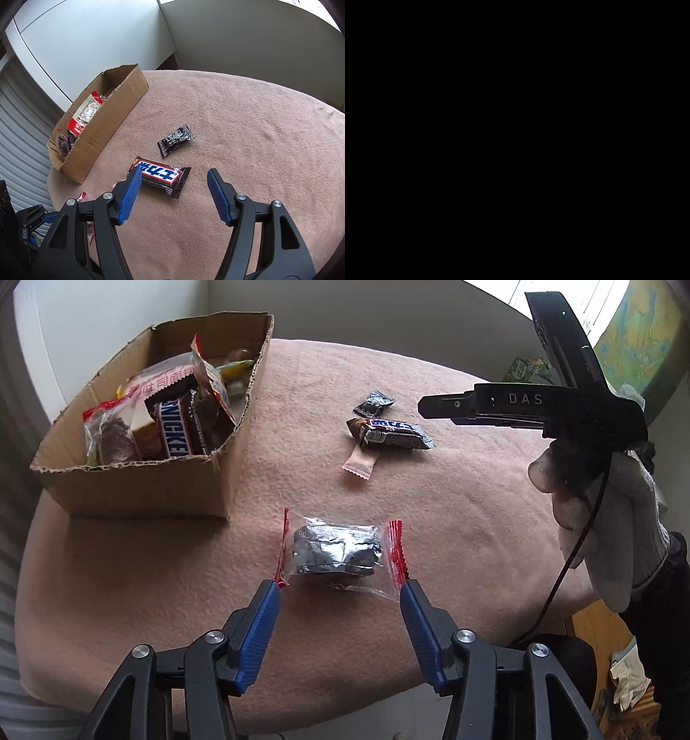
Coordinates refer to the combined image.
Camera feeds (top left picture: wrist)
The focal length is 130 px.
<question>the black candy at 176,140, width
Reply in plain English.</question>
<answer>23 millimetres, roughly.</answer>
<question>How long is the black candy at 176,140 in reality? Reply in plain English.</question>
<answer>I make the black candy at 176,140 about 50 millimetres.</answer>
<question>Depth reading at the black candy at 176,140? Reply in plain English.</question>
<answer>Depth: 175 millimetres.</answer>
